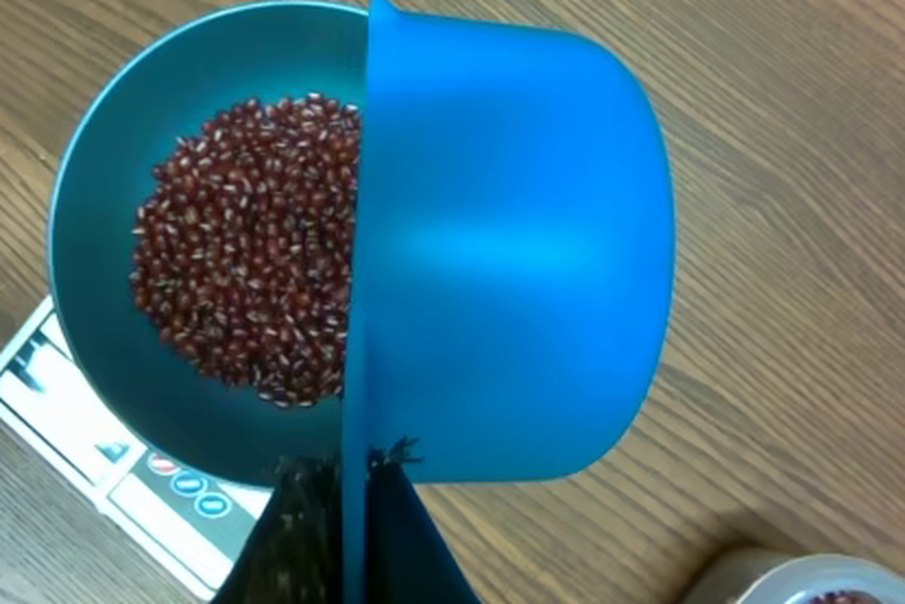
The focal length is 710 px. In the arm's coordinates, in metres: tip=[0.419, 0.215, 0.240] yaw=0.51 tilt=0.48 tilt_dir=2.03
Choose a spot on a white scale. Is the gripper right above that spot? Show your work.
White scale: pixel (186, 513)
Going straight down, the gripper lands at: (350, 345)
Gap right in the image ≈ -0.074 m
Gap up in the image ≈ -0.080 m
Image right, in the arm's axes = (cos(yaw), sin(yaw)) = (cos(0.51), sin(0.51)) = (0.873, 0.488)
Image up, in the arm's axes = (-sin(yaw), cos(yaw)) = (-0.488, 0.873)
Move = gap right × image right + gap up × image up = -0.074 × (0.873, 0.488) + (-0.080) × (-0.488, 0.873) = (-0.026, -0.106) m
Goal = tip + move = (0.419, 0.215) + (-0.026, -0.106) = (0.393, 0.109) m
Length of the move = √((-0.026)² + (-0.106)²) = 0.109 m
Lined up (within 0.02 m)? 0.109 ≥ 0.02, so no
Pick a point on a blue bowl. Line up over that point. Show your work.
Blue bowl: pixel (278, 49)
Going straight down, the gripper lands at: (350, 345)
Gap right in the image ≈ -0.029 m
Gap up in the image ≈ 0.114 m
Image right, in the arm's axes = (cos(yaw), sin(yaw)) = (cos(0.51), sin(0.51)) = (0.873, 0.488)
Image up, in the arm's axes = (-sin(yaw), cos(yaw)) = (-0.488, 0.873)
Move = gap right × image right + gap up × image up = -0.029 × (0.873, 0.488) + 0.114 × (-0.488, 0.873) = (-0.081, 0.085) m
Goal = tip + move = (0.419, 0.215) + (-0.081, 0.085) = (0.338, 0.300) m
Length of the move = √((-0.081)² + 0.085²) = 0.117 m
Lined up before moving (within 0.02 m)? 0.117 ≥ 0.02, so no
